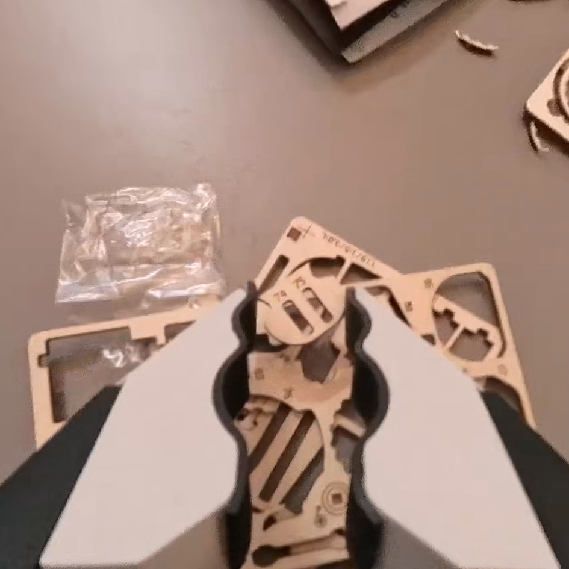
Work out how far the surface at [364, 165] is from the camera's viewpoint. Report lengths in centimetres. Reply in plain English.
The depth of the surface at [364, 165] is 19.9 centimetres.
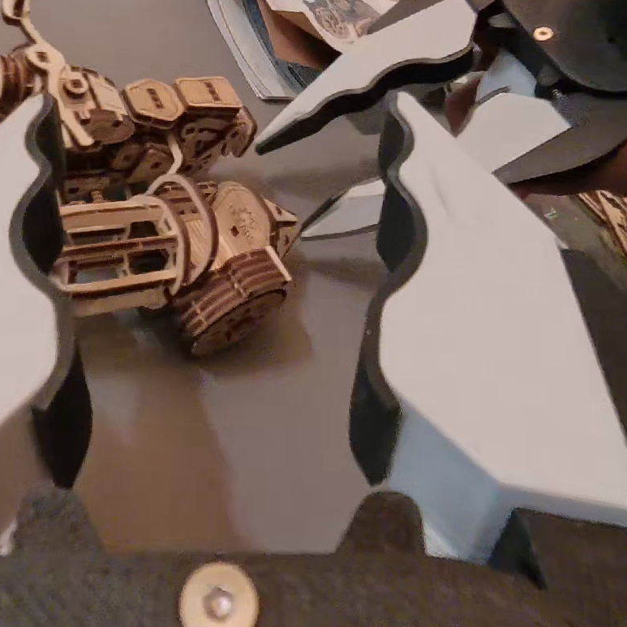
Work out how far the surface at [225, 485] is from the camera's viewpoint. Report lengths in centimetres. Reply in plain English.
The depth of the surface at [225, 485] is 20.6 centimetres.
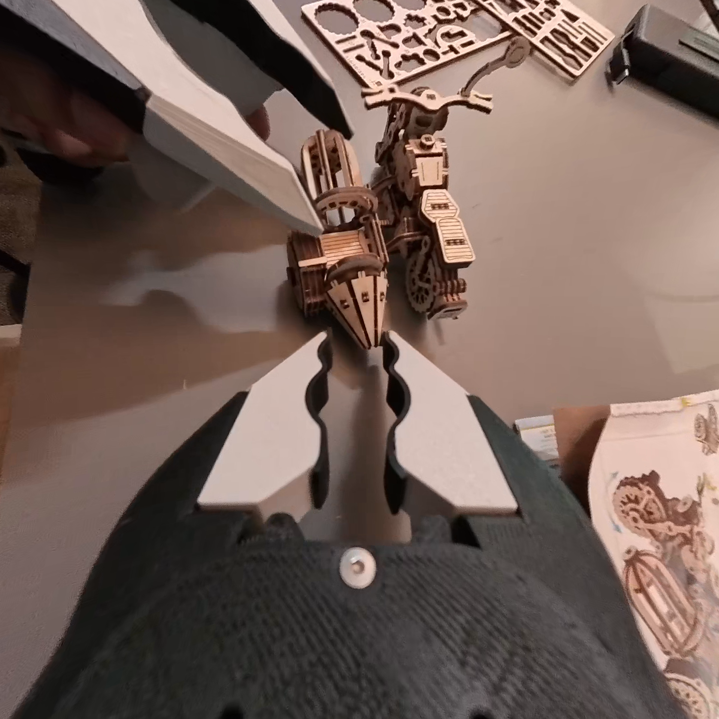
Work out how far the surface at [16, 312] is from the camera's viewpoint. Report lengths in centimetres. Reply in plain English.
The depth of the surface at [16, 312] is 76.0 centimetres.
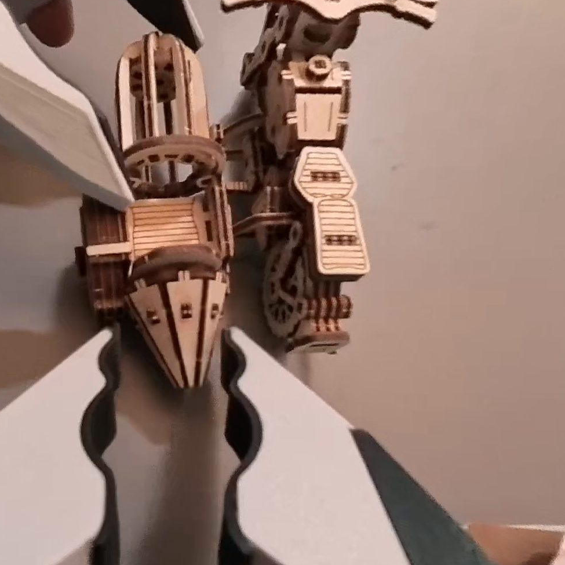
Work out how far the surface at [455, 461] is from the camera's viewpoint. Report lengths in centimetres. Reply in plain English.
The depth of the surface at [455, 461] is 18.1 centimetres.
